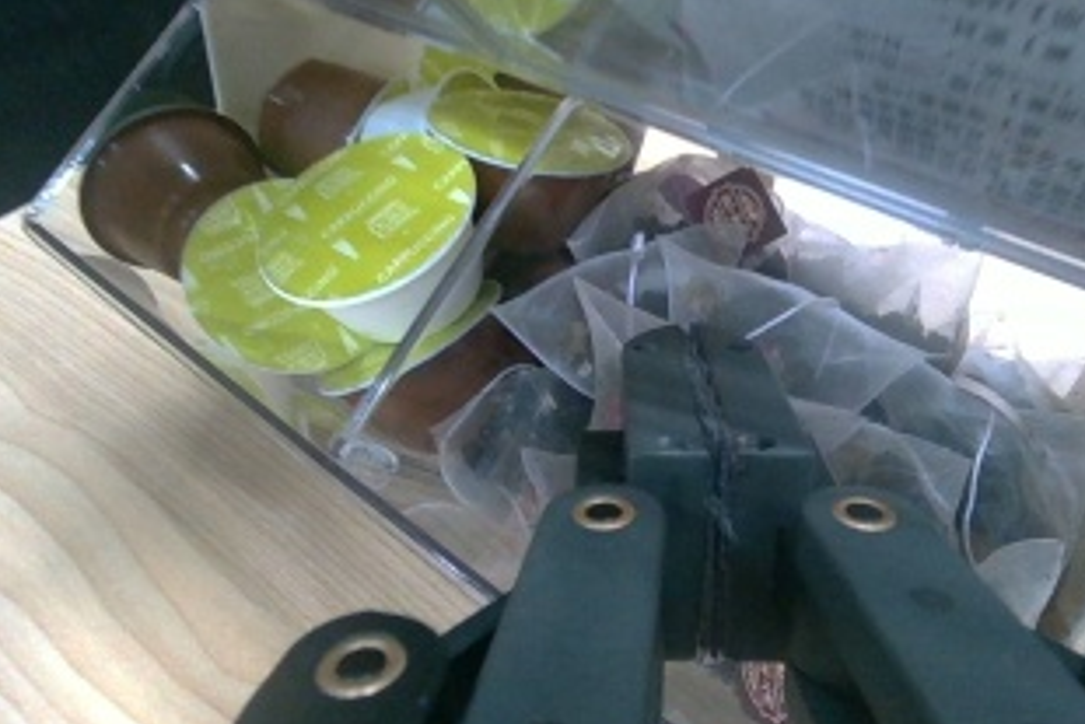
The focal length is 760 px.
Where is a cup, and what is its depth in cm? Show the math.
Location: (316, 103)
Edges: (276, 165), (339, 68)
Size in the image = √((339 − 276)² + (165 − 68)²) = 116 px
Physical size ≈ 3.5 cm
Distance from the camera = focal length × physical size ÷ size in the image = 760 × 3.5 ÷ 116 = 22.9 cm
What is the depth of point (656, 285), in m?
0.167
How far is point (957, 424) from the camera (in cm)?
14.8
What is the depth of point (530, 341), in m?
0.169
